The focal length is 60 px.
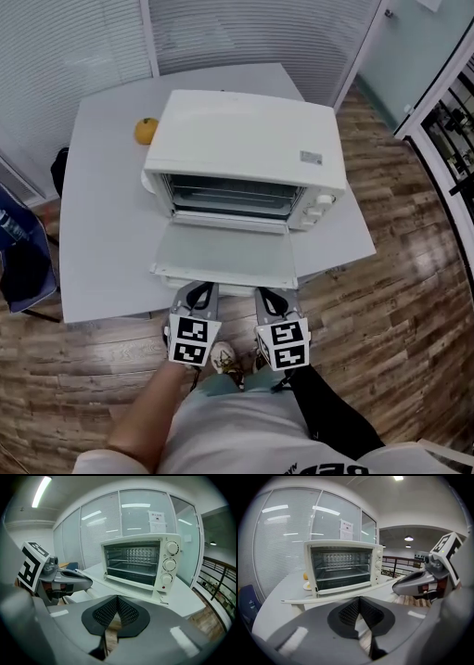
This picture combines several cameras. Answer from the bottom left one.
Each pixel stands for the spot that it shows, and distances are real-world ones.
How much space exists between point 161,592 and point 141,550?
34.2cm

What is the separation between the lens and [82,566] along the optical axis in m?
1.423

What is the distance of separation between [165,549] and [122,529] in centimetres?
98.9

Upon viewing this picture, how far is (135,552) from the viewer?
1.521 feet

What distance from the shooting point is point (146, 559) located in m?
0.430

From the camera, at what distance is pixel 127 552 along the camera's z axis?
0.504 m

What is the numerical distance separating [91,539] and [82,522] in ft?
1.849

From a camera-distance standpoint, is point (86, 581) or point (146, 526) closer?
point (86, 581)

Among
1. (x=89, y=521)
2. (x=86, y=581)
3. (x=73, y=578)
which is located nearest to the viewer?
(x=73, y=578)

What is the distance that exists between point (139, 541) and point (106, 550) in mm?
223

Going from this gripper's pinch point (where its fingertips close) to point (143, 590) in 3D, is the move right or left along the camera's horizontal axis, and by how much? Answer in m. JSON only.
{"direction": "right", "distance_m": 0.136}

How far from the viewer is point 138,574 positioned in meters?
0.285

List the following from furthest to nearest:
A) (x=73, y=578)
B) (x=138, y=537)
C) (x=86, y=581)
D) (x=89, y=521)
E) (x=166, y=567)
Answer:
1. (x=89, y=521)
2. (x=138, y=537)
3. (x=166, y=567)
4. (x=86, y=581)
5. (x=73, y=578)

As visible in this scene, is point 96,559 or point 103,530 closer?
point 103,530

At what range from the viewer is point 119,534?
944mm

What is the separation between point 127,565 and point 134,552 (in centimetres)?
13.4

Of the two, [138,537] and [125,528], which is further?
[125,528]

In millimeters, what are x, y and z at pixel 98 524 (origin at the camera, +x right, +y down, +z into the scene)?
(-428, -921, 964)

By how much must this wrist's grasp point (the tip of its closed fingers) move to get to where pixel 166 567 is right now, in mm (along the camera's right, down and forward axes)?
(187, -57, 63)

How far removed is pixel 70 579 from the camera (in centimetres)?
10.5

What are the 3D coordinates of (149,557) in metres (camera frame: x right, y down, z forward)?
(0.251, -0.086, 0.415)

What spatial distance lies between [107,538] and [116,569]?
0.930m

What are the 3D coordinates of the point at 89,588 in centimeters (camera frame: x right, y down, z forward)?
(-8.8, 6.0, 14.9)

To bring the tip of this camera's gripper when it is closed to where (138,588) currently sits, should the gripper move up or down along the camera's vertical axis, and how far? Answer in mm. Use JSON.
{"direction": "down", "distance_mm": 58}

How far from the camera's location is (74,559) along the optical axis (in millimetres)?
1435

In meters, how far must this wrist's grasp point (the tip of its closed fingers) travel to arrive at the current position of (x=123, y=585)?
0.225

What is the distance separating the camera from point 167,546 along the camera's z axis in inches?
5.90
